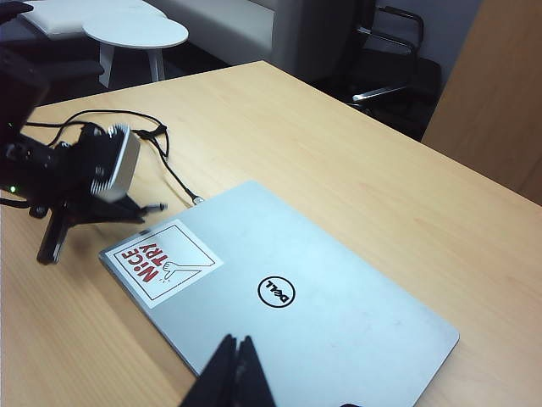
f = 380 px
Does the red-and-white sticker come in wider than 17 cm? Yes or no? -> no
camera frame: the location of the silver laptop @ (240, 266) relative to the red-and-white sticker @ (166, 259), as left/right, up/down, forward/back distances? Answer in centimeters. Round it. -> right 8 cm, down 1 cm and forward 1 cm
